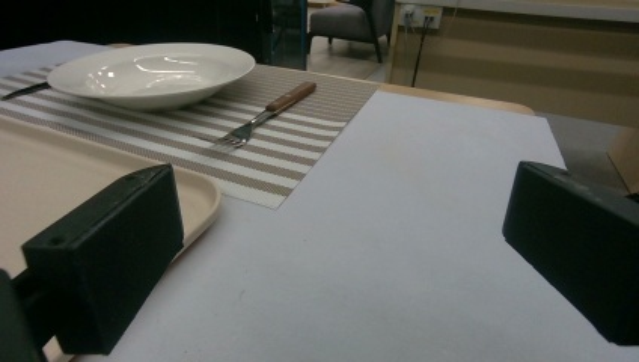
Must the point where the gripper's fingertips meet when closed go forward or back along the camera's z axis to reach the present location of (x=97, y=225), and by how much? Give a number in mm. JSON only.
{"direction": "back", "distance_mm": 53}

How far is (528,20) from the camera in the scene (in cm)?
125.7

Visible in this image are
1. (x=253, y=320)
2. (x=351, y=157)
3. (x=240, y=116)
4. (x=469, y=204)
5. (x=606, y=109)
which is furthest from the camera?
(x=606, y=109)

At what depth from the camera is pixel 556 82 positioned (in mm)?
1321

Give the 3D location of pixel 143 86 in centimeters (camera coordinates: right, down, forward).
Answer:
(-21.7, -11.6, 40.3)

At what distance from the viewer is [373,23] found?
2931mm

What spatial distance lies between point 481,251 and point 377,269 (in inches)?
2.61

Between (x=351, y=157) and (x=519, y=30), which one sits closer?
(x=351, y=157)

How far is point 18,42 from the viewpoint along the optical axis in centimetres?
78.2

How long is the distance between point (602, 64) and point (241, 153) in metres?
1.560

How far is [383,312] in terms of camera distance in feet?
0.520

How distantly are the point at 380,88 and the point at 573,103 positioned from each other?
133.0cm

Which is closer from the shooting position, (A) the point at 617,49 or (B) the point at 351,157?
(B) the point at 351,157

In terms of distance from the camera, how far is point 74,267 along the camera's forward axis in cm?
5.4

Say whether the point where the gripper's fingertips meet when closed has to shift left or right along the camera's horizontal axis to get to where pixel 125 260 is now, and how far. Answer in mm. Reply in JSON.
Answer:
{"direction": "left", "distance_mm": 48}

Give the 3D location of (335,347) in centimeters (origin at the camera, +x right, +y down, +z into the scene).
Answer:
(0.7, 7.3, 14.3)

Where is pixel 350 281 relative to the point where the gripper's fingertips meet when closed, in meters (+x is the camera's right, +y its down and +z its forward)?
(0.008, 0.047, 0.062)

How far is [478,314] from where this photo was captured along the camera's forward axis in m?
0.159

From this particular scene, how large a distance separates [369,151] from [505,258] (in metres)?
0.141

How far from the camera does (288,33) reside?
6.160ft

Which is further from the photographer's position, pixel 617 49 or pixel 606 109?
pixel 606 109

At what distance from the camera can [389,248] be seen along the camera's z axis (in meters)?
0.195

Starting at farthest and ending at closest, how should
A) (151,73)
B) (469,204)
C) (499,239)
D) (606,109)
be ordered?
(606,109)
(151,73)
(469,204)
(499,239)

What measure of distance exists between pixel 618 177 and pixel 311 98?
2.013m

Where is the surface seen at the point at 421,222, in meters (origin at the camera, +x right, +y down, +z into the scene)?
(0.067, 0.027, 0.215)

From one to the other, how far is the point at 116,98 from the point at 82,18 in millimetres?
855

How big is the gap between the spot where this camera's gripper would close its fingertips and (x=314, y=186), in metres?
0.135
